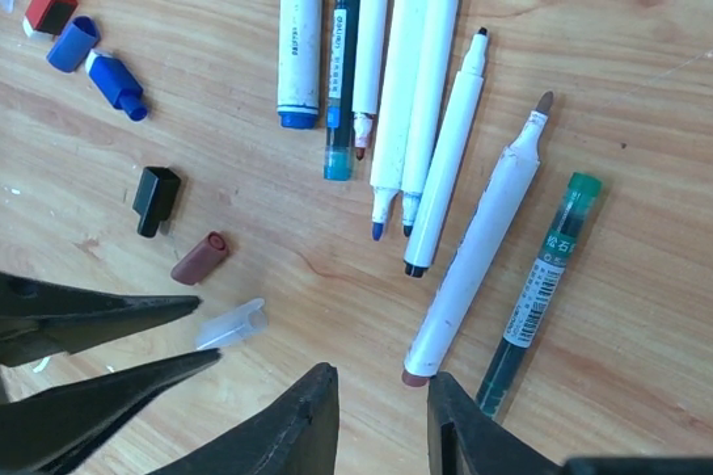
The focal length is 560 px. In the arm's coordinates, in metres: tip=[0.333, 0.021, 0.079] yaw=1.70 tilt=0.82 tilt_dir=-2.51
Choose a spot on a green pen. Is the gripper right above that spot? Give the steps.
Green pen: at (583, 186)
Going straight down, the gripper lands at: (471, 331)
Error right in the picture ≈ 0.040 m
Error up in the picture ≈ 0.051 m
Picture right, in the arm's axes = (cos(yaw), sin(yaw)) = (cos(1.70), sin(1.70)) = (-0.129, 0.992)
Picture up, in the arm's axes = (-sin(yaw), cos(yaw)) = (-0.992, -0.129)
Move = error right * picture right + error up * picture up = 0.040 * (-0.129, 0.992) + 0.051 * (-0.992, -0.129) = (-0.056, 0.033) m
Goal = tip + move = (0.333, 0.021) + (-0.056, 0.033) = (0.277, 0.054) m
Length of the move = sqrt((-0.056)^2 + 0.033^2) = 0.065 m
Lined up (within 0.02 m)? 0.065 >= 0.02, so no
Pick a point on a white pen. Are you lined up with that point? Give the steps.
White pen: at (434, 33)
Going straight down, the gripper lands at: (471, 331)
Error right in the picture ≈ -0.009 m
Error up in the picture ≈ 0.101 m
Picture right, in the arm's axes = (cos(yaw), sin(yaw)) = (cos(1.70), sin(1.70)) = (-0.129, 0.992)
Picture up, in the arm's axes = (-sin(yaw), cos(yaw)) = (-0.992, -0.129)
Move = error right * picture right + error up * picture up = -0.009 * (-0.129, 0.992) + 0.101 * (-0.992, -0.129) = (-0.099, -0.022) m
Goal = tip + move = (0.333, 0.021) + (-0.099, -0.022) = (0.234, -0.001) m
Length of the move = sqrt((-0.099)^2 + (-0.022)^2) = 0.101 m
Lined up (within 0.02 m)? 0.101 >= 0.02, so no
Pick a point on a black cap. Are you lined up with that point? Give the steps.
Black cap: at (160, 183)
Going straight down, the gripper lands at: (471, 331)
Error right in the picture ≈ -0.149 m
Error up in the picture ≈ 0.058 m
Picture right, in the arm's axes = (cos(yaw), sin(yaw)) = (cos(1.70), sin(1.70)) = (-0.129, 0.992)
Picture up, in the arm's axes = (-sin(yaw), cos(yaw)) = (-0.992, -0.129)
Move = error right * picture right + error up * picture up = -0.149 * (-0.129, 0.992) + 0.058 * (-0.992, -0.129) = (-0.038, -0.155) m
Goal = tip + move = (0.333, 0.021) + (-0.038, -0.155) = (0.295, -0.134) m
Length of the move = sqrt((-0.038)^2 + (-0.155)^2) = 0.160 m
Lined up (within 0.02 m)? 0.160 >= 0.02, so no
